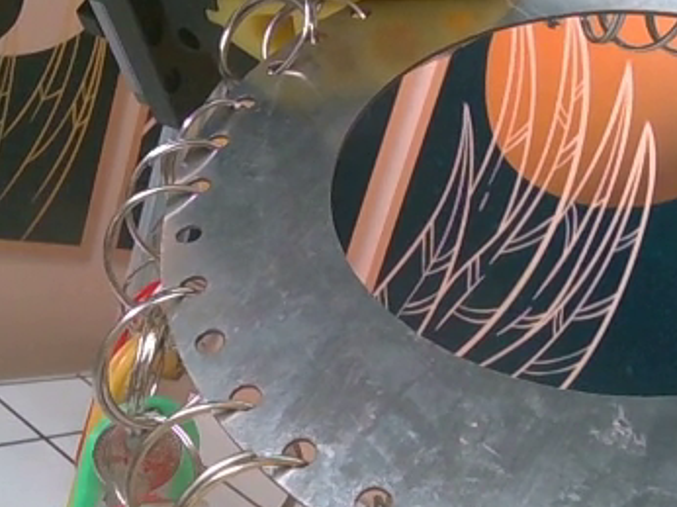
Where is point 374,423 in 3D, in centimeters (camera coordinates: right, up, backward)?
(0.4, -2.0, -9.0)

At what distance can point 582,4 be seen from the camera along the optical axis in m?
0.151

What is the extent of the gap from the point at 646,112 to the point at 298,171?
53.4 centimetres

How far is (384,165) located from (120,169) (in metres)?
0.290

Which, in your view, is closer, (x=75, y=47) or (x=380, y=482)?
(x=380, y=482)

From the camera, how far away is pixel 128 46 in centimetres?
18.3

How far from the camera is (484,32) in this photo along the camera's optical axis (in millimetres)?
153

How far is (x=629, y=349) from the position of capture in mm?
586

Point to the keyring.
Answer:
(615, 443)

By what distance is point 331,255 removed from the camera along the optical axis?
0.363 ft

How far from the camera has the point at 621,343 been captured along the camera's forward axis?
0.589m

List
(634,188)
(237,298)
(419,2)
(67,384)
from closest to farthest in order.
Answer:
1. (237,298)
2. (419,2)
3. (634,188)
4. (67,384)

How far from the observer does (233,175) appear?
0.126m

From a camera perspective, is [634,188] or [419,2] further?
[634,188]

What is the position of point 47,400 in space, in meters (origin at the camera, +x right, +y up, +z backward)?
(-0.262, -0.133, -0.692)

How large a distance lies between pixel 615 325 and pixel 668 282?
51 mm

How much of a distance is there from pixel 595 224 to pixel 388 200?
198 millimetres

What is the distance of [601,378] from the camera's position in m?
0.596
